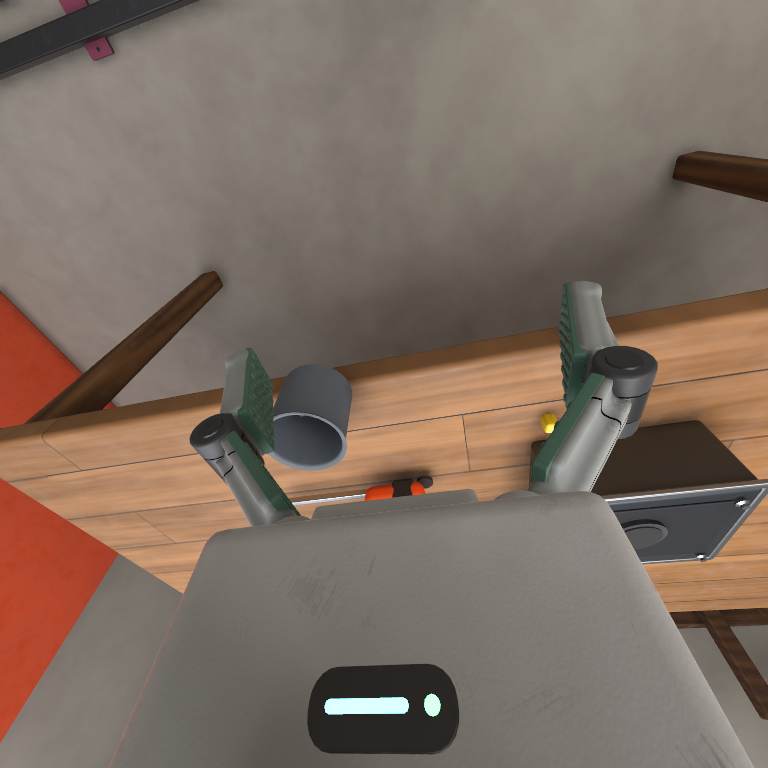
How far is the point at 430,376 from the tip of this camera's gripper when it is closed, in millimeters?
267

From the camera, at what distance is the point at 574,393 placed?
113mm

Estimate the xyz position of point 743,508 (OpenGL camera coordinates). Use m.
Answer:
(0.404, -0.140, -0.377)

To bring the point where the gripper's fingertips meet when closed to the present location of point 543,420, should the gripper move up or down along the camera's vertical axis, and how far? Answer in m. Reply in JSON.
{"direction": "down", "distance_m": 0.069}

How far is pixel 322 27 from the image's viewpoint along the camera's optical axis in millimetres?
786

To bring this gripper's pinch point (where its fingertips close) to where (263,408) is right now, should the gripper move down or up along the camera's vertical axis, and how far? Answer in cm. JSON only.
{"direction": "down", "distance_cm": 3.1}

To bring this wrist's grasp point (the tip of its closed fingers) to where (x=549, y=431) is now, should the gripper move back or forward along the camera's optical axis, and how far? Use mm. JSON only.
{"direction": "forward", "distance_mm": 284}

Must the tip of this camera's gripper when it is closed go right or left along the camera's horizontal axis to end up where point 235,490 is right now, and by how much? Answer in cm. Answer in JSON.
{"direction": "left", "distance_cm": 5.3}

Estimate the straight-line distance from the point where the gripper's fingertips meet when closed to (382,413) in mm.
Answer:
311

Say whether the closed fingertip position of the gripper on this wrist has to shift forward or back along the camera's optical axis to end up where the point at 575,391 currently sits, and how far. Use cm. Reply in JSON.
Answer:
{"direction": "back", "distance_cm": 4.4}

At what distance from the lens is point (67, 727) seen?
146.2 centimetres

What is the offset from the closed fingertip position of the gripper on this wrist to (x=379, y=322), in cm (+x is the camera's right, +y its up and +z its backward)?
(-2.5, 21.2, -111.4)

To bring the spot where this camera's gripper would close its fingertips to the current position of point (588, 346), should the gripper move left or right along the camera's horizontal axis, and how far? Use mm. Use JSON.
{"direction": "right", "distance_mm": 55}

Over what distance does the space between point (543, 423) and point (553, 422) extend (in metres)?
0.013

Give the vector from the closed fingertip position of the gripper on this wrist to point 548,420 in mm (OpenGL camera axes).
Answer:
(208, -69, -285)

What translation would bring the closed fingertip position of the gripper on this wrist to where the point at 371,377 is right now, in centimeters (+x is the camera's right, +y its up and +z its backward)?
(-2.4, -1.2, -27.4)

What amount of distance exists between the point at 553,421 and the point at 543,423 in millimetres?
13

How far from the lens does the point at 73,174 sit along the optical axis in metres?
0.988

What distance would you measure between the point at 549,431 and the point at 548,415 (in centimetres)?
2.2

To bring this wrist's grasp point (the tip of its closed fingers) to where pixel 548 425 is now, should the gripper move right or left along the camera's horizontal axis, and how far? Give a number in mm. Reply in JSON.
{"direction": "right", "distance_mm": 206}
